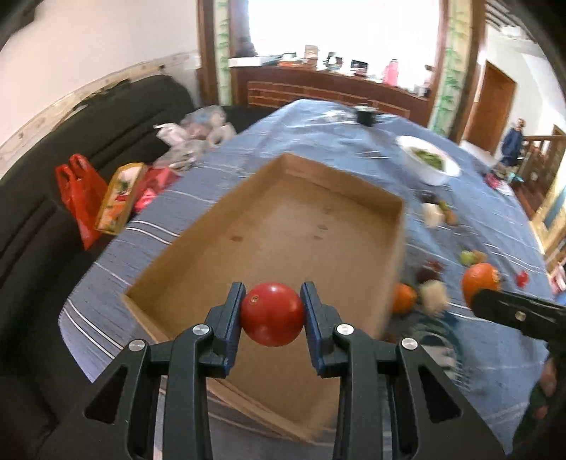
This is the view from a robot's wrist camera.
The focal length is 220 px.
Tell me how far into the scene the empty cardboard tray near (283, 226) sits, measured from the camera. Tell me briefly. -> Depth: 0.270 metres.
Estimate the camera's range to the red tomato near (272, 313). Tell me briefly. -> Roughly 0.093 metres.
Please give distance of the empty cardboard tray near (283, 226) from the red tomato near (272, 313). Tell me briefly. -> About 0.183 metres.
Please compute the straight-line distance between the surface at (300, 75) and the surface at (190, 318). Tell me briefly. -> 1.266 metres
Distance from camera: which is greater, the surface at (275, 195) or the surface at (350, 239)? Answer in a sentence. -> My answer is the surface at (275, 195).
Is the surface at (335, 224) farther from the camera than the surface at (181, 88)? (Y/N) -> N
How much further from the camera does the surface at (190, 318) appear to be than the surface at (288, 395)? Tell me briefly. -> About 0.043 metres further away.
